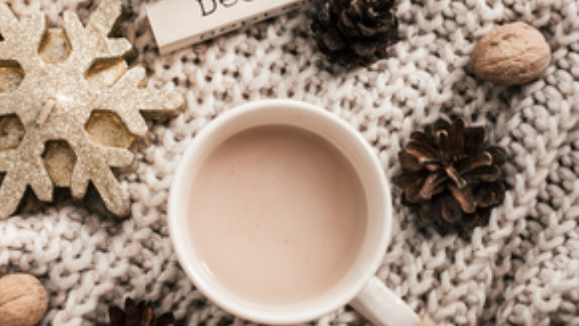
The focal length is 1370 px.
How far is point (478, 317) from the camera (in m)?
0.580
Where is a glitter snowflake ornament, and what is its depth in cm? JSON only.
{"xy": [58, 106], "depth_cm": 56.9}
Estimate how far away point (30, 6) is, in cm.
59.2
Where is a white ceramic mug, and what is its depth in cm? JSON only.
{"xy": [369, 249], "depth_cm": 52.7}
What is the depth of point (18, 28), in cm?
57.9
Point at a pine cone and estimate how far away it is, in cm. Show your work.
Location: (452, 173)
Edge pixels: (420, 132), (484, 223)
Span in the image = sqrt((484 - 420)^2 + (223 - 132)^2) = 111 px
True span: about 4.6 cm
Distance from the camera = focal length * true span / span in the image = 1370 * 4.6 / 111 = 56.8 cm
